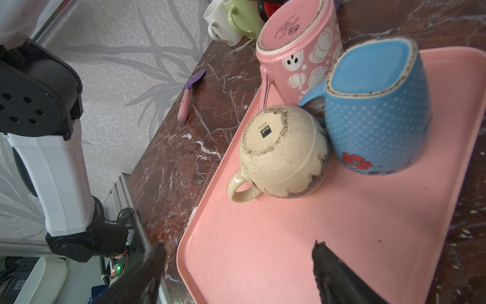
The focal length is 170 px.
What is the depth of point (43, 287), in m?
0.507
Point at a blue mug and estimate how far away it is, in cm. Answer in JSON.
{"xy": [373, 91], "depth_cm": 11.4}
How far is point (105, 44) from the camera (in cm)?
53.7
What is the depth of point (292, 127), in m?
0.161
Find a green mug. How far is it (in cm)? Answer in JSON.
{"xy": [245, 21], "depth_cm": 41.5}
